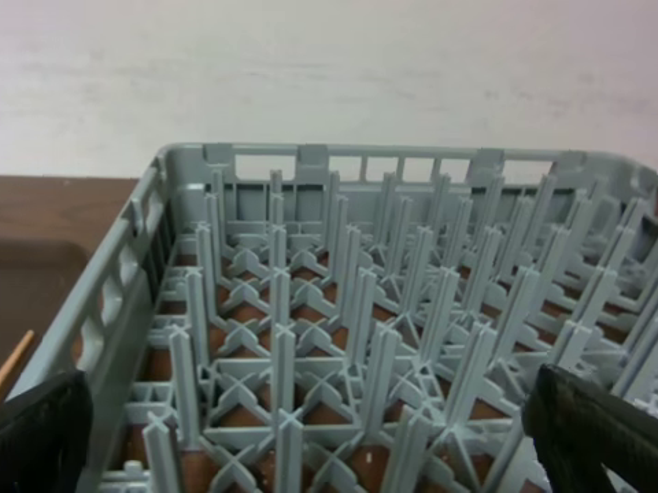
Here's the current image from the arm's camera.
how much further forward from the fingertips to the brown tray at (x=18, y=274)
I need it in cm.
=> 28.4 cm.
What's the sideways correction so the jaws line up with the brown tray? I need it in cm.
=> Left: 26.2 cm.
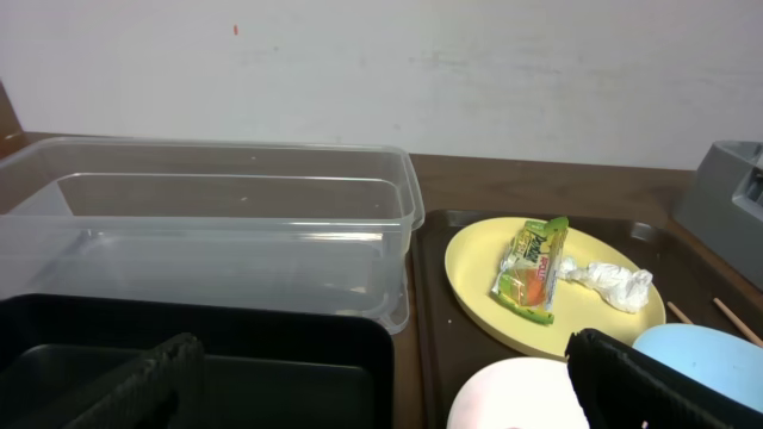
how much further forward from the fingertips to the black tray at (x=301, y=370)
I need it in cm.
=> 12.6 cm.
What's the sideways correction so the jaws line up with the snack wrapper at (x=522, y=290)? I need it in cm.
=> Right: 12.4 cm.
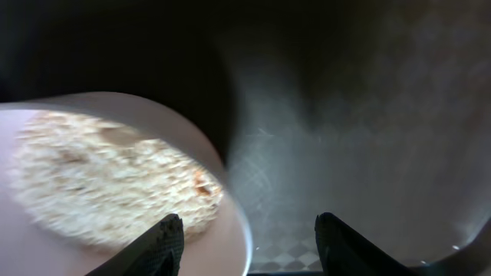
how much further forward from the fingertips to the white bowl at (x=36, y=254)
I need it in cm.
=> 1.4 cm.
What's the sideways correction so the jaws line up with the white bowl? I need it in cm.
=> Left: 10.4 cm.
